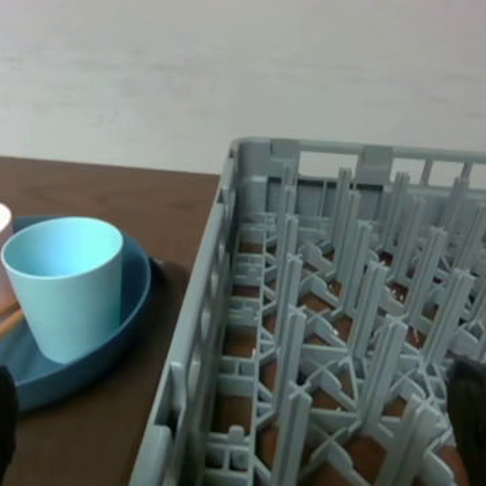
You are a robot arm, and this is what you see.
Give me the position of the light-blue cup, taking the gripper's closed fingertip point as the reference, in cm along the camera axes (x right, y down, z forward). (-11.5, -2.5, 21.9)
